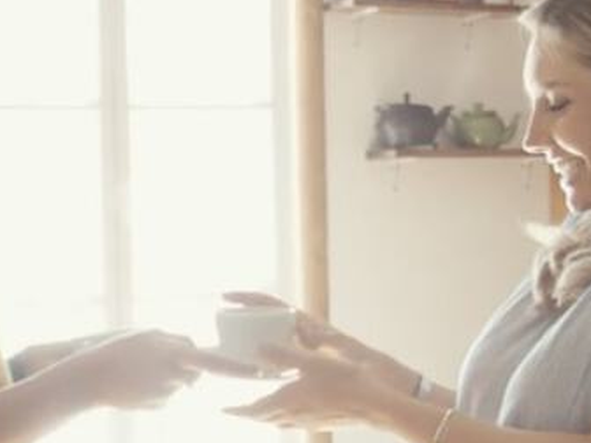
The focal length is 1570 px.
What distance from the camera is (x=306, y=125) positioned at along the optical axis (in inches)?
154

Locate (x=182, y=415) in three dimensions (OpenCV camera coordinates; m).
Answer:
(-0.27, 0.47, 3.80)

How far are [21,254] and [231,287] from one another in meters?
0.55

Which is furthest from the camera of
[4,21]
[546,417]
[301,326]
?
[4,21]

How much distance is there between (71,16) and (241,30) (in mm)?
449

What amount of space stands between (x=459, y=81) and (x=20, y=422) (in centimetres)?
285

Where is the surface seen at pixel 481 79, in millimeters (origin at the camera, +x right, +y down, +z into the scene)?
(494, -377, 4191)

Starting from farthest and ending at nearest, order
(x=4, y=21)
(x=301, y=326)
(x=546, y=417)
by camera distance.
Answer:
(x=4, y=21), (x=301, y=326), (x=546, y=417)

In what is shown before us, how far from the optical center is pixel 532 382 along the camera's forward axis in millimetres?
1569

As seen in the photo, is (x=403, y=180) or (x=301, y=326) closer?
(x=301, y=326)

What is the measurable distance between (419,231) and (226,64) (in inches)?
26.8

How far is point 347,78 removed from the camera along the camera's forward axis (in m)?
3.99

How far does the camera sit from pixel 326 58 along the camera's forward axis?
396 centimetres

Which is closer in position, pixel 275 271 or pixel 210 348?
pixel 210 348

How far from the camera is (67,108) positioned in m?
3.70

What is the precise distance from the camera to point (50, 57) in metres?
3.68

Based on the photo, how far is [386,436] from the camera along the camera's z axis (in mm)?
4047

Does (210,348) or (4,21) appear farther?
(4,21)

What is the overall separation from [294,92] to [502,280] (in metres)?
0.80

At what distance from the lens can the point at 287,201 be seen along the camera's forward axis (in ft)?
13.0

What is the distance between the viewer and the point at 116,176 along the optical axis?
12.3ft

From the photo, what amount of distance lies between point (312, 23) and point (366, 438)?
41.8 inches

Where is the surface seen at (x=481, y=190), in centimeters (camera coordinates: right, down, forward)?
(50, -8, 420)
